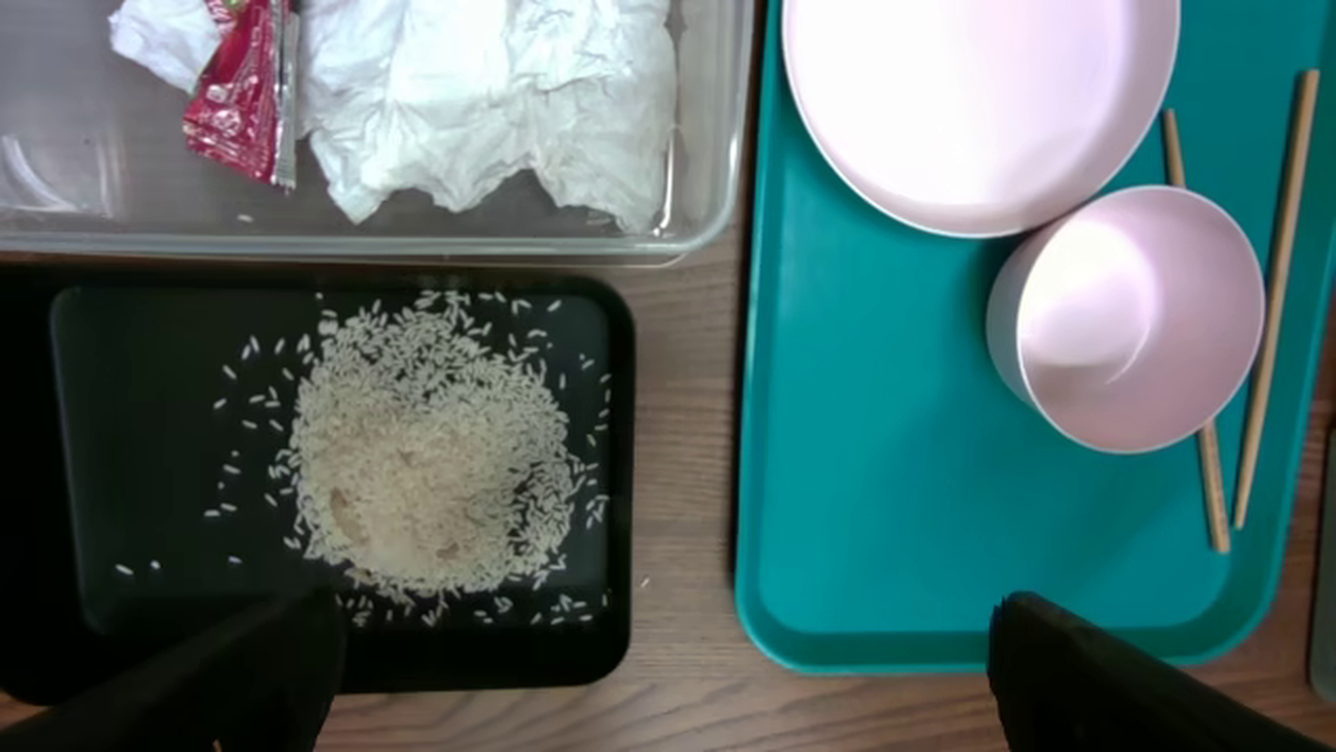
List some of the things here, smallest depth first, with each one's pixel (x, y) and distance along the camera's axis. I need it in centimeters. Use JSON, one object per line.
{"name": "red foil wrapper", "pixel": [239, 115], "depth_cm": 25.0}
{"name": "crumpled white tissue", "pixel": [449, 101], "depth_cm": 27.4}
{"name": "clear plastic container", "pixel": [94, 157], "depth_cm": 29.2}
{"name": "black tray", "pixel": [140, 521], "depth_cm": 31.6}
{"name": "white rice pile", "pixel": [426, 460], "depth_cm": 32.4}
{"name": "wooden chopstick", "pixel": [1301, 124], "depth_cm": 34.2}
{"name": "pink cup", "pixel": [1132, 320], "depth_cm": 34.5}
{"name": "teal tray", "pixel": [894, 489], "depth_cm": 35.3}
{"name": "wooden chopstick", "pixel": [1207, 437], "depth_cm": 36.4}

